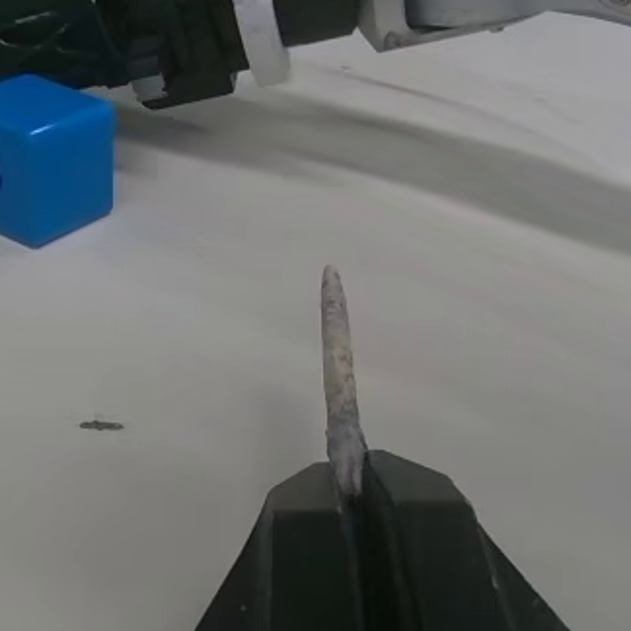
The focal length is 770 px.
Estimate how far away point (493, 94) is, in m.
0.345
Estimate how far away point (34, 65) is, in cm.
21.2
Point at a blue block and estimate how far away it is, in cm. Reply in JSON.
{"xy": [28, 158], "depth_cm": 17.0}
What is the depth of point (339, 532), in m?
0.074
